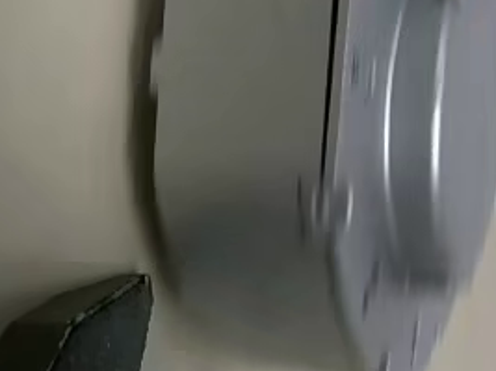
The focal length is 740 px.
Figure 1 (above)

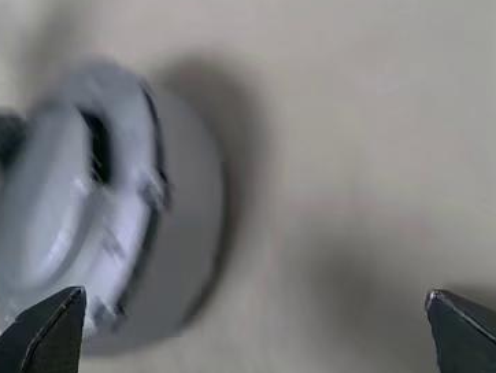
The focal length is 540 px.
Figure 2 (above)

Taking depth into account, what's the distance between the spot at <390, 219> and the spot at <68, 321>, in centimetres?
About 7.0 centimeters.
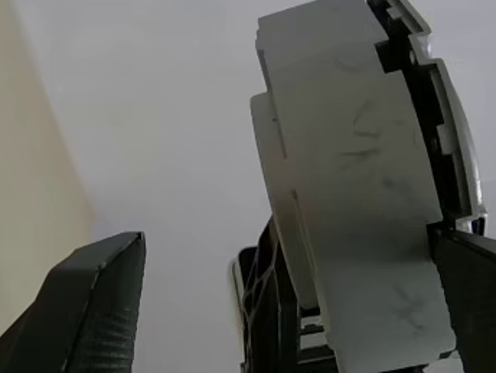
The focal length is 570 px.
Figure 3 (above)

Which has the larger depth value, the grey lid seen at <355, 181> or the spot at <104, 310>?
The grey lid seen at <355, 181>.
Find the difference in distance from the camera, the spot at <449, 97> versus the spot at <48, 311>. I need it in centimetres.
About 3.7 centimeters.
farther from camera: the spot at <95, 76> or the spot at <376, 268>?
The spot at <95, 76>.
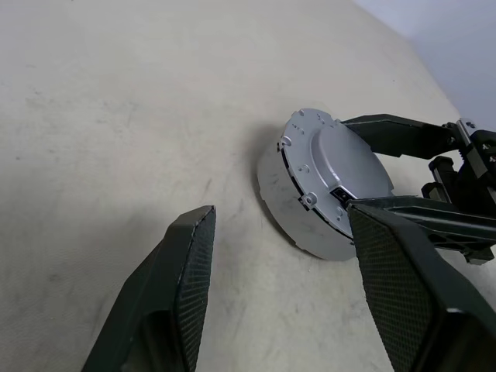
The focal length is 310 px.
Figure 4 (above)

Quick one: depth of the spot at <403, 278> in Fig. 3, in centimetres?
About 10.5 centimeters.
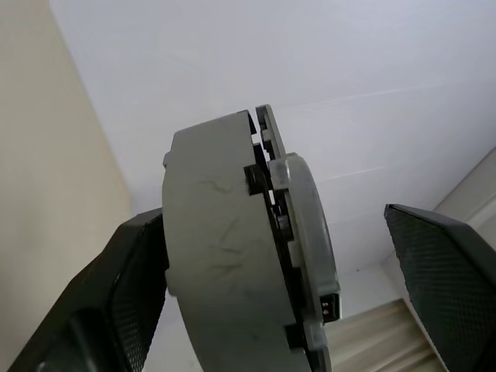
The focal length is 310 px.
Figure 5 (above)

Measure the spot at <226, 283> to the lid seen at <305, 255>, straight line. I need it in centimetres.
About 2.0 centimeters.
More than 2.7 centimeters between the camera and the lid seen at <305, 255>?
Yes.
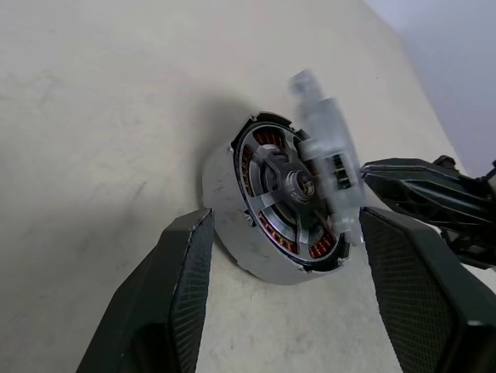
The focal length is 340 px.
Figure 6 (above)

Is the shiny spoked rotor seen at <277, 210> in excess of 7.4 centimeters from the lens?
Yes.
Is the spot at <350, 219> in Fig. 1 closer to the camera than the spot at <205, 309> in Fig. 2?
Yes.
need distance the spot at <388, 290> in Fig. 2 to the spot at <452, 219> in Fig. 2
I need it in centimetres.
About 1.9 centimeters.
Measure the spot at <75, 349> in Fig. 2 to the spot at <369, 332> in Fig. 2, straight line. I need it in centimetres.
About 6.0 centimeters.
